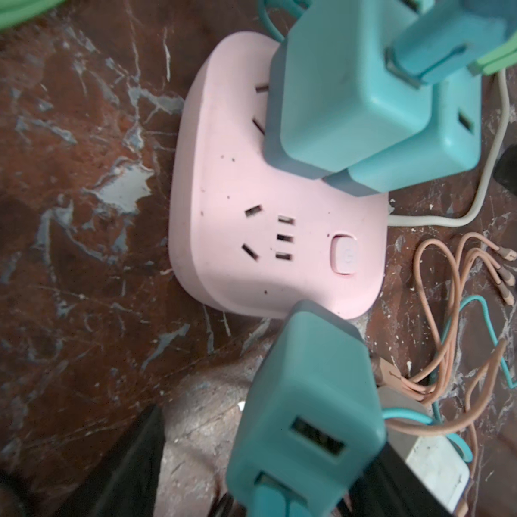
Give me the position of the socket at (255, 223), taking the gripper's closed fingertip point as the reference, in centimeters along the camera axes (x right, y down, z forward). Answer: 0.2, -6.2, 0.7
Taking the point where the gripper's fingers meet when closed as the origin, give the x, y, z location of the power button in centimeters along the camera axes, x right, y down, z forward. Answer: 3.9, -5.5, 2.7
